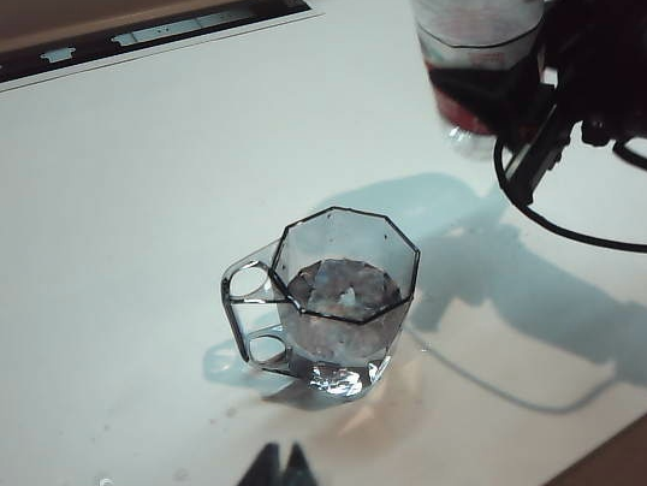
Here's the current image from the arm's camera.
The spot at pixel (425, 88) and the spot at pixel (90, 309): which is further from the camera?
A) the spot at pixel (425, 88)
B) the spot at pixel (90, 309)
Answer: A) the spot at pixel (425, 88)
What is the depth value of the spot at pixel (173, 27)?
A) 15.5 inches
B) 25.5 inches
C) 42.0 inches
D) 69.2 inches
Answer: B) 25.5 inches
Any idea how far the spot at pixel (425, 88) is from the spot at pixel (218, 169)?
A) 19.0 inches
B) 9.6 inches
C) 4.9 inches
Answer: B) 9.6 inches
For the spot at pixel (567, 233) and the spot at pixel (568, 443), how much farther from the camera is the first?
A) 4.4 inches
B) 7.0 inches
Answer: A) 4.4 inches
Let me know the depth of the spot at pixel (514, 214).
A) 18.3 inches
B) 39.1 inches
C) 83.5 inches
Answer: A) 18.3 inches
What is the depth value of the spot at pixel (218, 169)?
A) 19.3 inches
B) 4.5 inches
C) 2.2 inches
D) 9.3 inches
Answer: A) 19.3 inches
